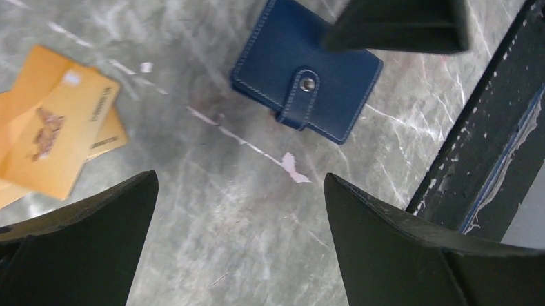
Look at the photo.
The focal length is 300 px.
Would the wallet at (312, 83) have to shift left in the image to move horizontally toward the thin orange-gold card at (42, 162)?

Yes.

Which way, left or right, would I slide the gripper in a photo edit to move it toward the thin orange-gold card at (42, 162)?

Left.

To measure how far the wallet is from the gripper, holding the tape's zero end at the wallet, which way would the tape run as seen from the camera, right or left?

Left.

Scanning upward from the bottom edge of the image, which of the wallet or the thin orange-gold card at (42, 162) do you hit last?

The wallet.

